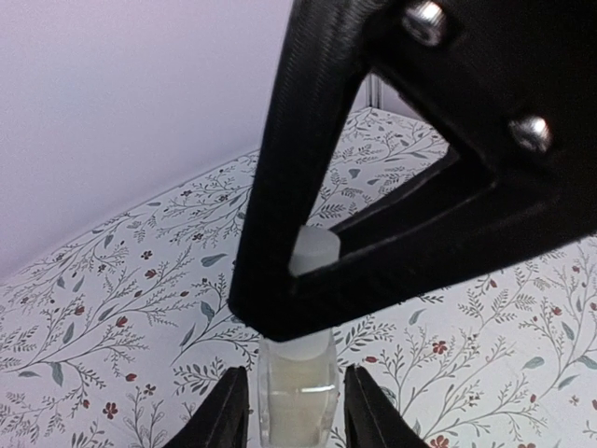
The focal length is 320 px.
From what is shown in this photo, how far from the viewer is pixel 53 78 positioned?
0.34 m

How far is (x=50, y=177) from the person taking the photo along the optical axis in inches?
15.76

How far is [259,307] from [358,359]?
222 millimetres

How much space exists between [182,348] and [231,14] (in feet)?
1.73

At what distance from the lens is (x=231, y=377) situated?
0.274ft

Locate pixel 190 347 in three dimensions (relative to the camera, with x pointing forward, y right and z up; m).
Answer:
(0.274, -0.099, -0.121)

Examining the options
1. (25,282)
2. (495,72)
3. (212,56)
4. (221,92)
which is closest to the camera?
(495,72)

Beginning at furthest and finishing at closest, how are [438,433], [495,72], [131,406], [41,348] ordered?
1. [41,348]
2. [131,406]
3. [438,433]
4. [495,72]

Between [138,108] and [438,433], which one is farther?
[138,108]

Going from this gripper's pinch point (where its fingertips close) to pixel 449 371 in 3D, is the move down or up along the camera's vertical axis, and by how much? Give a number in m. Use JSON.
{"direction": "down", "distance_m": 0.074}

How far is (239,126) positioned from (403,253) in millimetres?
580

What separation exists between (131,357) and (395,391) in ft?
0.81

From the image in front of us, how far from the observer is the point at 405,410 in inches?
8.10

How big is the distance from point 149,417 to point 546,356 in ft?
1.17

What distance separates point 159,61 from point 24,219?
13.53 inches

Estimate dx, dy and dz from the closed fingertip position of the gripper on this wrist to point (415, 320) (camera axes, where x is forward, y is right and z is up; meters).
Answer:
(0.177, 0.111, -0.041)

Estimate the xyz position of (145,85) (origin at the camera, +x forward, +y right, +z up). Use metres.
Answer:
(0.444, -0.243, 0.217)

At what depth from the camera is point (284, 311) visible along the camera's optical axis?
0.06m

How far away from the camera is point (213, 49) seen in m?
0.49

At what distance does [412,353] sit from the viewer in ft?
0.80

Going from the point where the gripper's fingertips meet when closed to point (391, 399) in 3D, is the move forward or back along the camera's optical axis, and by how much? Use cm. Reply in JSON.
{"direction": "forward", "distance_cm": 12.2}

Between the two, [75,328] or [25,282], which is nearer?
[75,328]

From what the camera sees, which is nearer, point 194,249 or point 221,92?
point 194,249

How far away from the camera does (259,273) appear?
5.8 centimetres

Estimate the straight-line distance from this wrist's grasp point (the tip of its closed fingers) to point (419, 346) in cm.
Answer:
19.7

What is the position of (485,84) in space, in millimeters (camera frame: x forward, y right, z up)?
(37, 27, 19)

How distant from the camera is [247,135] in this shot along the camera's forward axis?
606mm
